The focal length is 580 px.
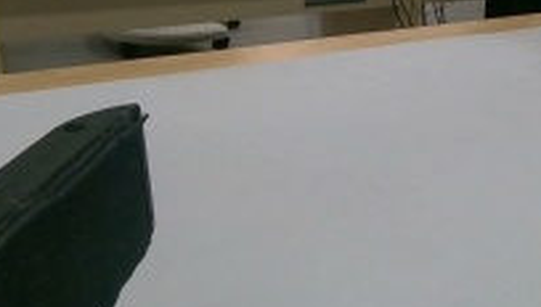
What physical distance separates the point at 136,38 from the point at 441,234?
6.490 ft

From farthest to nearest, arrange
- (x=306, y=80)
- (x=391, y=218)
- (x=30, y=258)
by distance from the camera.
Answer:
(x=306, y=80)
(x=391, y=218)
(x=30, y=258)

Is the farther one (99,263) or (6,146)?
(6,146)

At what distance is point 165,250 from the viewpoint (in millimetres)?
283

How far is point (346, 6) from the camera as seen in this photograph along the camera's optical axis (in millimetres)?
1698

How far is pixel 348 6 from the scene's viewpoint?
1700 mm

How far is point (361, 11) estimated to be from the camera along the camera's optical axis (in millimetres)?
1807

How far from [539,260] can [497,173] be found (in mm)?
80

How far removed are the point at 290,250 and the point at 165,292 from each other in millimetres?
59

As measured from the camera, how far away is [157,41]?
2141 millimetres

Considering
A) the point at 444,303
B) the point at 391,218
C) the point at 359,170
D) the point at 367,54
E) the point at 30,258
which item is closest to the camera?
the point at 30,258

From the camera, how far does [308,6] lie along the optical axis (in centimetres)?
165.8

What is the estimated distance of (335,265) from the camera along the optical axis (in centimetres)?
27.0

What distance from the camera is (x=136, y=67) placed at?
0.54m

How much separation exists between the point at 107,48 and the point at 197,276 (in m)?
1.98

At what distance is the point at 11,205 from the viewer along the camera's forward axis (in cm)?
6.8

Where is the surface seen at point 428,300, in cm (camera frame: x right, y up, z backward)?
(6.9, -6.3, -24.9)

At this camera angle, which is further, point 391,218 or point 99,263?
point 391,218

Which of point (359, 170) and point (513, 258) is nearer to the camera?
point (513, 258)

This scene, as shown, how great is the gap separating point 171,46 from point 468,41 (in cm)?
171.7

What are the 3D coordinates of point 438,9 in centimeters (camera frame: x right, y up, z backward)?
(55.1, 47.3, -179.7)

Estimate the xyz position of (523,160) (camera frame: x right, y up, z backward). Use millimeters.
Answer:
(162, -5, -352)

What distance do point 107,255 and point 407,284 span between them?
7.77 inches
